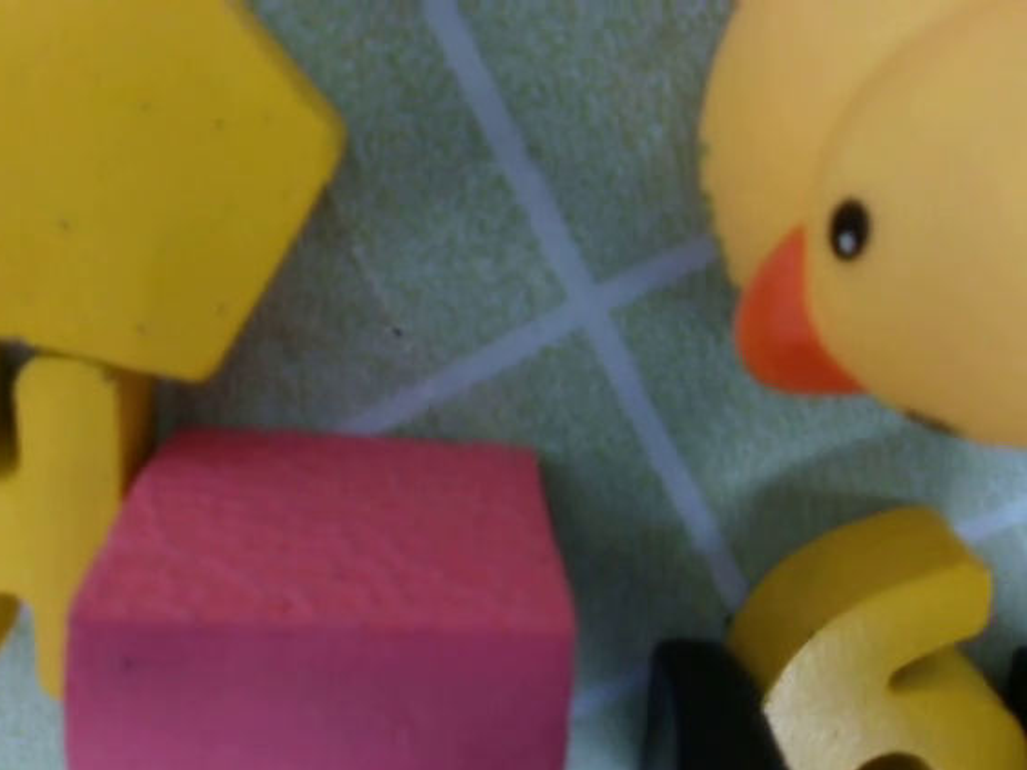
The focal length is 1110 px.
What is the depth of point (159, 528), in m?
0.08
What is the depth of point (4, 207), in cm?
8.2
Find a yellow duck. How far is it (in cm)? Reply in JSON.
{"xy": [902, 199], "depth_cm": 6.2}
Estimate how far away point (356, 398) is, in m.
0.10
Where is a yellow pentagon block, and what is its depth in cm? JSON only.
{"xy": [97, 174], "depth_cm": 8.2}
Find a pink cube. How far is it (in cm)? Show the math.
Location: (318, 657)
Opposite edges: (68, 653), (573, 653)
Span in pixels = 573 - 68 = 505 px
Real span: about 3.2 cm
Distance = focal length * real span / span in pixels = 1110 * 3.2 / 505 = 7.0 cm
